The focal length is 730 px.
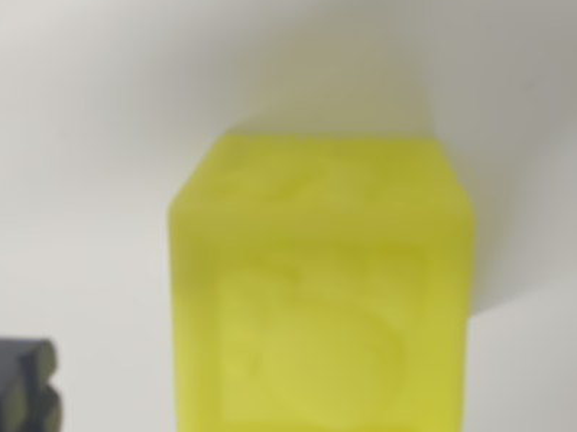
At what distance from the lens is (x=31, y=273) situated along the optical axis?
0.636ft

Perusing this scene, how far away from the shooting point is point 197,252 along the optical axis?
12.9 centimetres

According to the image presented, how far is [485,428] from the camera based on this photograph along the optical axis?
197mm

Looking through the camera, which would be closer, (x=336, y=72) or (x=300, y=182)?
(x=300, y=182)

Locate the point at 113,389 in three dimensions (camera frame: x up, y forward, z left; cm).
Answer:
(-4.6, 20.3, 4.6)

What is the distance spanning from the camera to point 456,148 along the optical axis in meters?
0.174

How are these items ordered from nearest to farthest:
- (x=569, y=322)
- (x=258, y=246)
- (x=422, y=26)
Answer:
(x=258, y=246)
(x=422, y=26)
(x=569, y=322)

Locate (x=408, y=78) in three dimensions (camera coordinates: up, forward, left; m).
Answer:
(0.032, 0.169, -0.028)

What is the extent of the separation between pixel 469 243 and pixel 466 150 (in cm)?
5.3

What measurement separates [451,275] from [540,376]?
0.081 m

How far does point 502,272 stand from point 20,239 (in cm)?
12.1

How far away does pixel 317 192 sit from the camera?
136 millimetres

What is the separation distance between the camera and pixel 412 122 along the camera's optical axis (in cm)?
17.3

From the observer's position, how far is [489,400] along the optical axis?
7.67 inches

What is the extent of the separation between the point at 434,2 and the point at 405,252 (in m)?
0.067

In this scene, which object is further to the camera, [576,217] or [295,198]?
[576,217]

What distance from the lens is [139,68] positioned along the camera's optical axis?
174 millimetres

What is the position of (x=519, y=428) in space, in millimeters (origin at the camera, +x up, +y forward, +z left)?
(-57, 197, -62)

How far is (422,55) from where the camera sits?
16.7 cm

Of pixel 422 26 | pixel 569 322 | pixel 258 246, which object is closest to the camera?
pixel 258 246

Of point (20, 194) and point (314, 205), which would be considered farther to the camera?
point (20, 194)

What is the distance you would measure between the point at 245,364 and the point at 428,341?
0.109 ft

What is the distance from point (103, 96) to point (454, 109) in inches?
3.28
